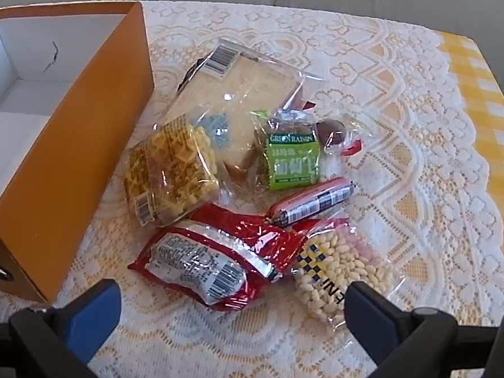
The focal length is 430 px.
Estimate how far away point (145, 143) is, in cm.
39.0
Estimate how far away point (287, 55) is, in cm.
54.9
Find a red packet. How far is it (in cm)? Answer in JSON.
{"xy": [207, 257], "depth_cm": 30.6}
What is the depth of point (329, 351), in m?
0.296
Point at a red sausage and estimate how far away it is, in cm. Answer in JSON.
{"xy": [315, 200], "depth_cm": 35.8}
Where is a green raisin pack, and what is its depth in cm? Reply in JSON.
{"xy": [292, 160], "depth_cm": 37.3}
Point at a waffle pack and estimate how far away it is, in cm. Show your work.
Position in the image: (173, 171)
Opposite edges: (128, 201), (211, 147)
Span in the image = √((211 − 128)² + (201 − 147)²) = 99 px
Physical span ≈ 8.6 cm
Distance from the camera = focal length × physical span / span in the image = 430 × 8.6 / 99 = 37.4 cm
